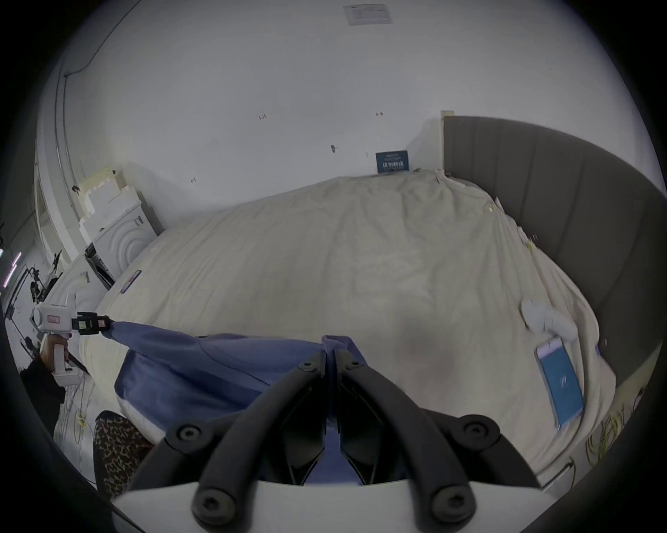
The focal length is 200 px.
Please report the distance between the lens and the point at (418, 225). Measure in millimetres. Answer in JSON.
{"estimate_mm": 477}
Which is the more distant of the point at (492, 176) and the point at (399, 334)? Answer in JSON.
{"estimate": "point at (492, 176)"}
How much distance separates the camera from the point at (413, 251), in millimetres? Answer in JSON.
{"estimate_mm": 411}
